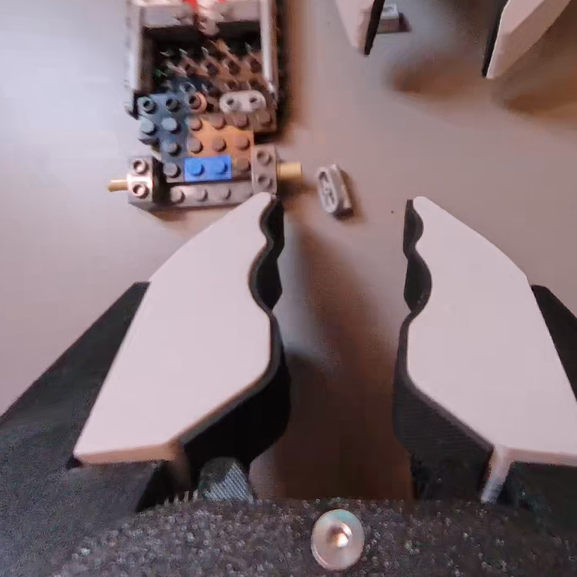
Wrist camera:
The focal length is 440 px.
depth to the spot at <100, 415>: 0.07 m.
farther object (the spot at <20, 272> | the spot at <487, 98>): The spot at <20, 272>.
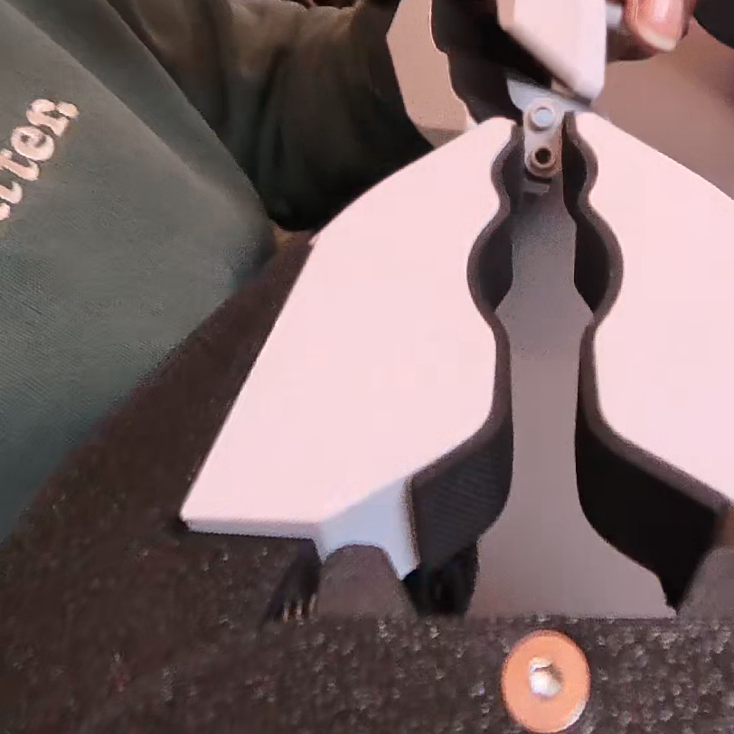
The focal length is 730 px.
depth to the spot at <348, 478>: 0.07 m.
farther object (the spot at <479, 595> | the spot at <330, 240>): The spot at <479, 595>.
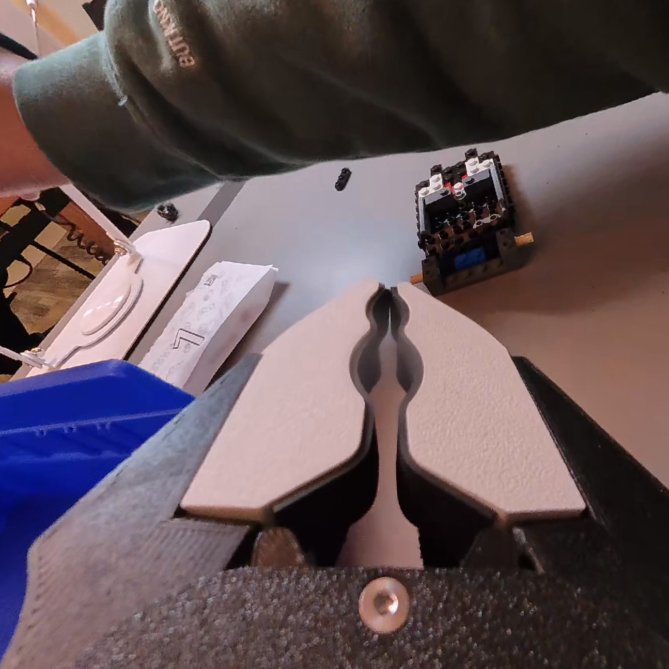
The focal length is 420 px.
depth to the spot at <642, 58>: 0.13 m.
farther object (the spot at <590, 452> | the spot at <576, 31>): The spot at <576, 31>.
